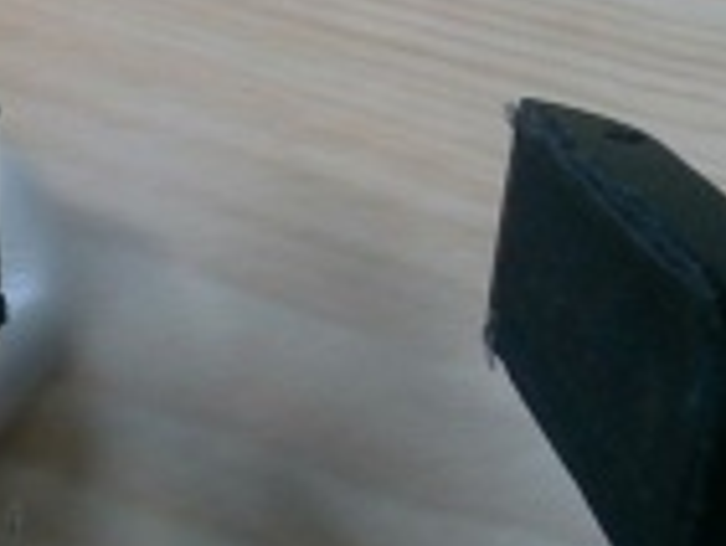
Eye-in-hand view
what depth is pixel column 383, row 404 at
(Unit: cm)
14.7 cm
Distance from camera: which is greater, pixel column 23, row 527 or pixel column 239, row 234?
Pixel column 239, row 234
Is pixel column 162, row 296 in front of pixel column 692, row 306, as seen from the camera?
Nope
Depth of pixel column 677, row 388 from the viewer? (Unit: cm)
7.6 cm
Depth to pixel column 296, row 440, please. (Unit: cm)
14.3 cm
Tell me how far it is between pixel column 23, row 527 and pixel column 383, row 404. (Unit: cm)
4.7 cm
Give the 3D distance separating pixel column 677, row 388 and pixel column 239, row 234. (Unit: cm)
8.8 cm
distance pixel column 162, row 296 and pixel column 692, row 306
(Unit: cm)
8.8 cm
